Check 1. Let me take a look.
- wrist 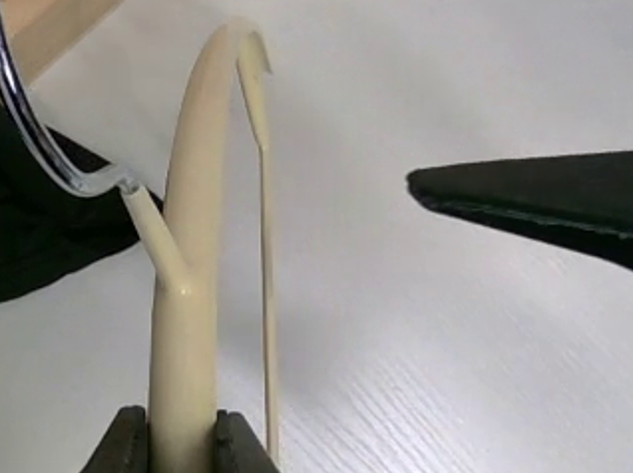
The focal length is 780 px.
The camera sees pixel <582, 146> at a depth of 18 in.
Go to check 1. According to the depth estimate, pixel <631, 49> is 18 in from the camera.
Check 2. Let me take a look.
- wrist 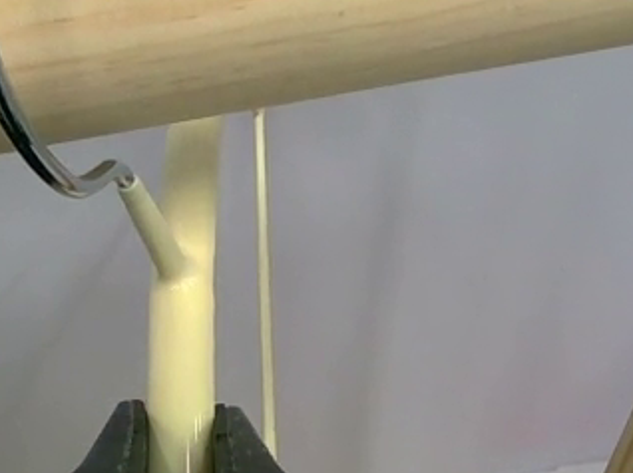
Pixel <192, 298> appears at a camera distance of 6 in.
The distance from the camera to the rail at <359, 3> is 5 in.
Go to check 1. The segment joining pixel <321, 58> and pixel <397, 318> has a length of 6 in.
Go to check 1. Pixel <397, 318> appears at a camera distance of 16 in.
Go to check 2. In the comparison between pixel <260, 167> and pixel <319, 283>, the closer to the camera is pixel <260, 167>.
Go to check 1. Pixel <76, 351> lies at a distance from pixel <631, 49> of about 13 in.
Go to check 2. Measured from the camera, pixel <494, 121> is 16 in away.
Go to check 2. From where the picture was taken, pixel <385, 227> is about 16 in away.
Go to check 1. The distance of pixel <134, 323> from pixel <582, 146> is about 10 in.
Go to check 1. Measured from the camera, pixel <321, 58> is 17 in away.
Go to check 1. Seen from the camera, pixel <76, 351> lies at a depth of 15 in.
